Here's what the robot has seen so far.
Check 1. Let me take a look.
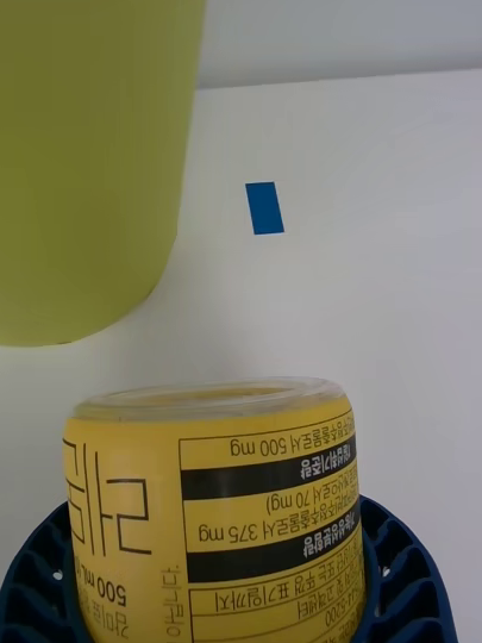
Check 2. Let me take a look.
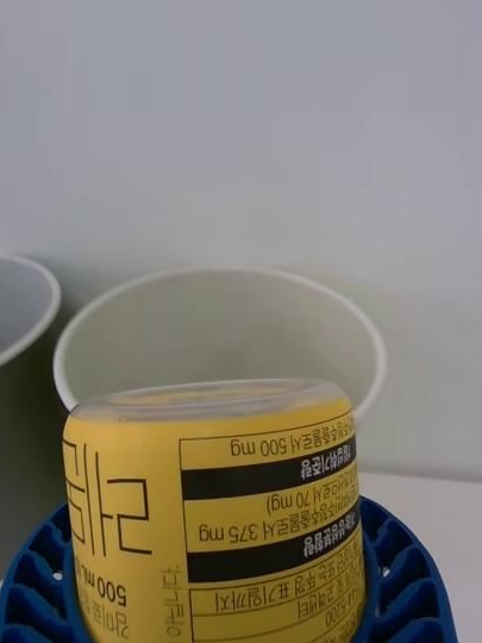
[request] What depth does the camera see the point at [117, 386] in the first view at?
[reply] 24.5 cm
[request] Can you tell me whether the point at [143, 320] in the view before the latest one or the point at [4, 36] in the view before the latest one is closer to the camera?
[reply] The point at [4, 36] in the view before the latest one
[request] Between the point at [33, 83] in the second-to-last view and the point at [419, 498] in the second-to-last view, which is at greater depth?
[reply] The point at [419, 498] in the second-to-last view
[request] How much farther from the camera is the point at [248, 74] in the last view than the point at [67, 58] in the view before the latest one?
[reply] 20.8 cm
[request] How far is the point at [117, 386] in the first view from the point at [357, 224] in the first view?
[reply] 17.8 cm
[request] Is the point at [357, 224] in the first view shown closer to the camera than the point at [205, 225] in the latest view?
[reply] Yes
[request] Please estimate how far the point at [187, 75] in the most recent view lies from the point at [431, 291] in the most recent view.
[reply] 23.9 cm
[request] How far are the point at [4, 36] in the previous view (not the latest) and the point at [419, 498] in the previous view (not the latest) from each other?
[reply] 25.2 cm
